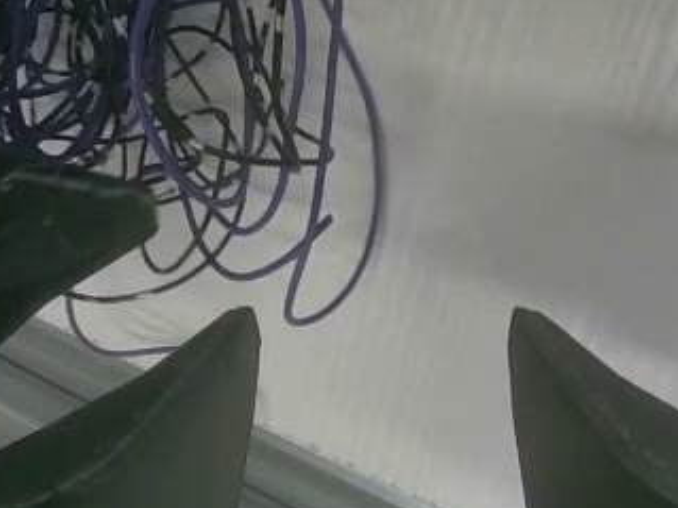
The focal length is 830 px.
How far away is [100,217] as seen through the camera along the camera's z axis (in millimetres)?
165

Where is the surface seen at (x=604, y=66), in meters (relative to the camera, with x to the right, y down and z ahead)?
(0.057, -0.040, 0.173)

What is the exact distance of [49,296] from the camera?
167 mm

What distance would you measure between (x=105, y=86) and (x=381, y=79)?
2.93 inches

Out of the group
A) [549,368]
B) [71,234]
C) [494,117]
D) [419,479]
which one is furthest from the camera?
[419,479]

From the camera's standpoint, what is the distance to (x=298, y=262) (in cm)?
22.2

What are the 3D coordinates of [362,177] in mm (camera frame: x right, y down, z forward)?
(6, -19, 207)

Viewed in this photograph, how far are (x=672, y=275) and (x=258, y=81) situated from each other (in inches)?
4.42

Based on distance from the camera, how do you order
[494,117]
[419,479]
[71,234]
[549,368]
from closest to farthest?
1. [549,368]
2. [71,234]
3. [494,117]
4. [419,479]

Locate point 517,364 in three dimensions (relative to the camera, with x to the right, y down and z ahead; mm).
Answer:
(31, 19, 140)

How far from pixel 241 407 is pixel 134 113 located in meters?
0.120

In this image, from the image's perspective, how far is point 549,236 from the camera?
0.187 m

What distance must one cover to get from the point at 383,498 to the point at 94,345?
105 mm

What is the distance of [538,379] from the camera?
0.119 m

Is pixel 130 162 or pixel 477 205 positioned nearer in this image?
pixel 477 205

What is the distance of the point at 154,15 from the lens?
213 mm

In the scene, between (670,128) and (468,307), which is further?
(468,307)

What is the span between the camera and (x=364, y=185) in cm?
20.7

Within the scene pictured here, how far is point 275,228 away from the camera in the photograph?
223mm

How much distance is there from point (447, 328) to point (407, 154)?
1.74 inches

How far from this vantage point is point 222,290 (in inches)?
9.34

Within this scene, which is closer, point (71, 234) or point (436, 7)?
point (71, 234)
